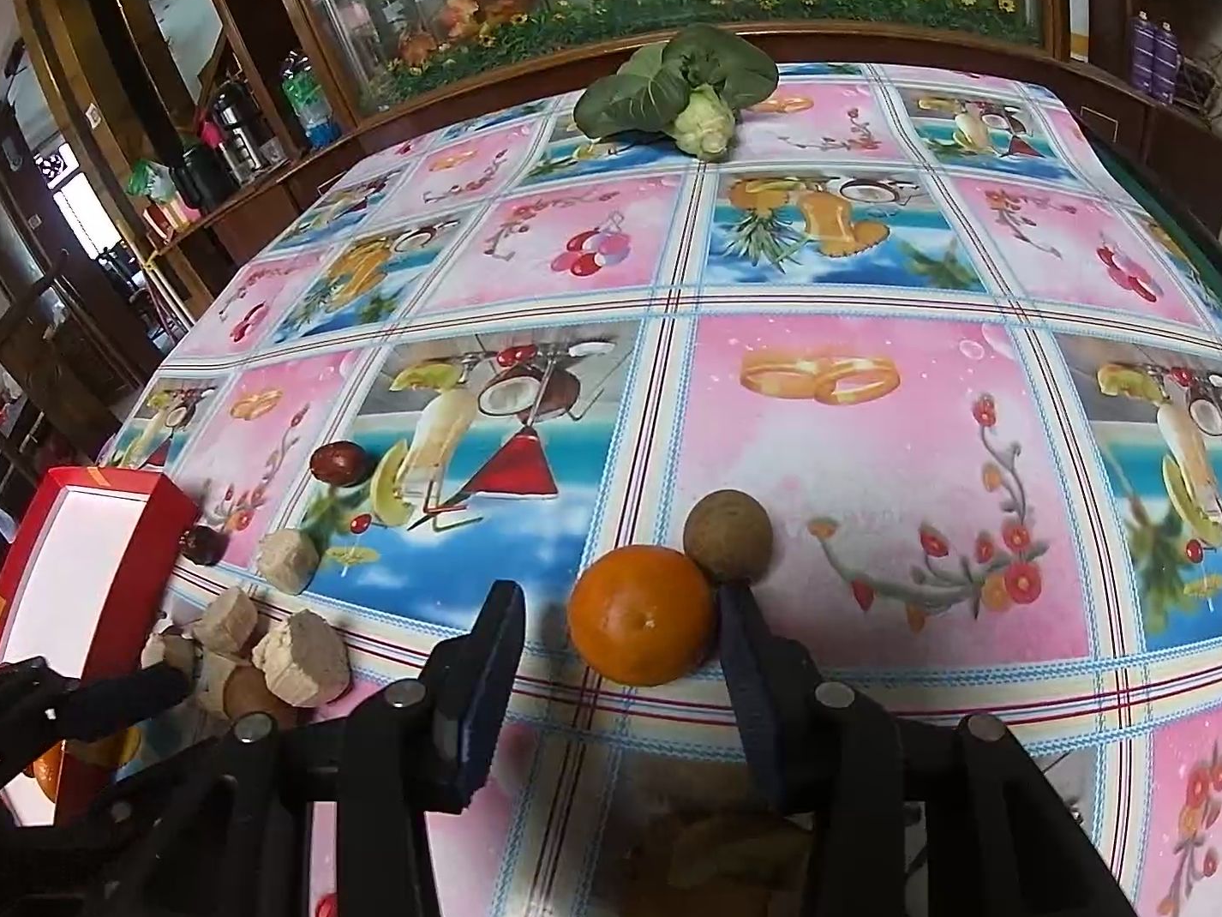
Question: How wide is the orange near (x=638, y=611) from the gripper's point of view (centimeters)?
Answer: Approx. 3.0 centimeters

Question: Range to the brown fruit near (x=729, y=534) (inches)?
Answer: Approx. 4.4 inches

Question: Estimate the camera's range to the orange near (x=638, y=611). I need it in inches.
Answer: Approx. 4.0 inches

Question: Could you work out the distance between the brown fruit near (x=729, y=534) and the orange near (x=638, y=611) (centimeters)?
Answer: Approx. 2.7 centimeters

